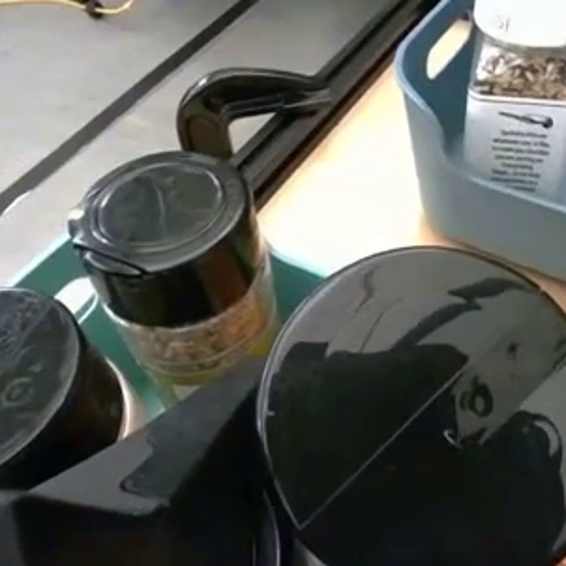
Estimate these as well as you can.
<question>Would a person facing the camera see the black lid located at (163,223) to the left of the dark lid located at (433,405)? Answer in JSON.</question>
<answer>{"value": "no"}</answer>
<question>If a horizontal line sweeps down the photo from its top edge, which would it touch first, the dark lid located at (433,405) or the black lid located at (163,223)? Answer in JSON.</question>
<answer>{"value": "the black lid"}</answer>
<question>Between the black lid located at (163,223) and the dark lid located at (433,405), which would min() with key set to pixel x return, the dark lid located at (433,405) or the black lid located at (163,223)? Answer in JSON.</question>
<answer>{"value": "the black lid"}</answer>
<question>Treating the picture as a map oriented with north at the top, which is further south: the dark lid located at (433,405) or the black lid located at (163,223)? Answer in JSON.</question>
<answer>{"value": "the dark lid"}</answer>
